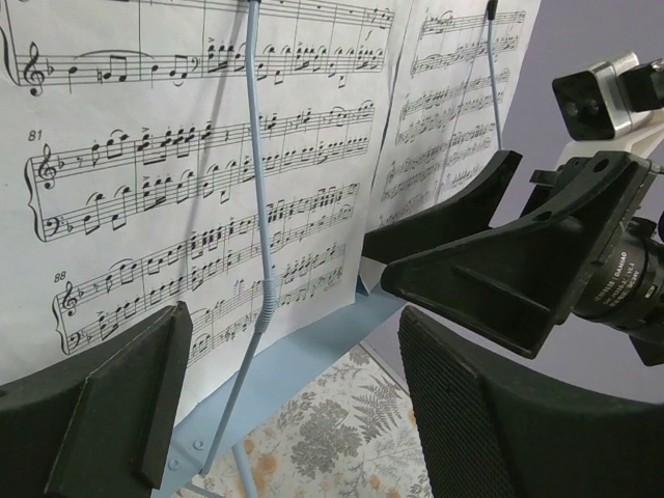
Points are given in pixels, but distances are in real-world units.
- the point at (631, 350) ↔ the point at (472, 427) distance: 78 cm.
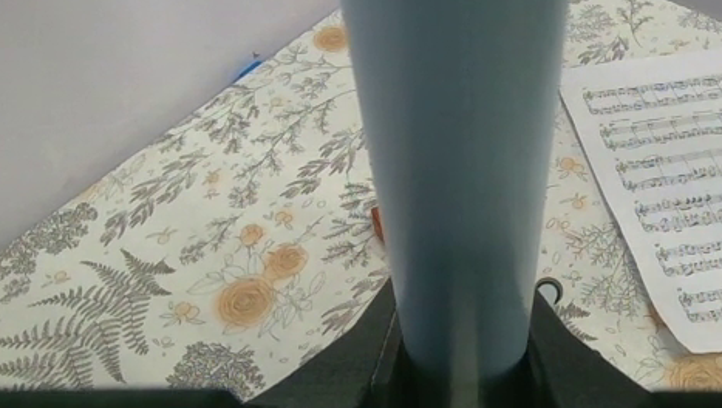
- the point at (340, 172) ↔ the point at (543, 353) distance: 46 cm.
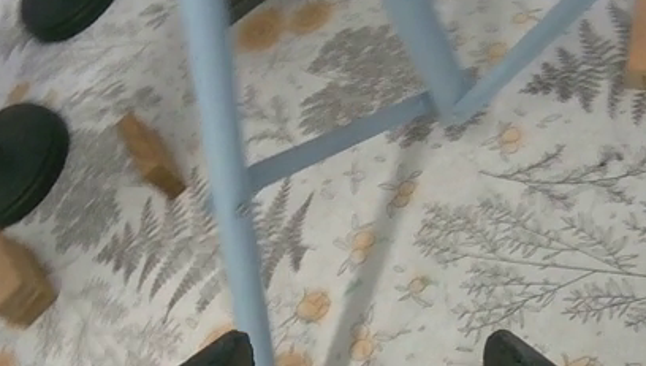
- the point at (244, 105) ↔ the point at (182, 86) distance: 6 cm.
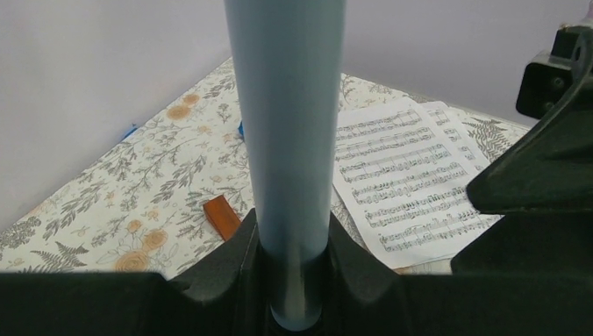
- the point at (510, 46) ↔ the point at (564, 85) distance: 46 cm.
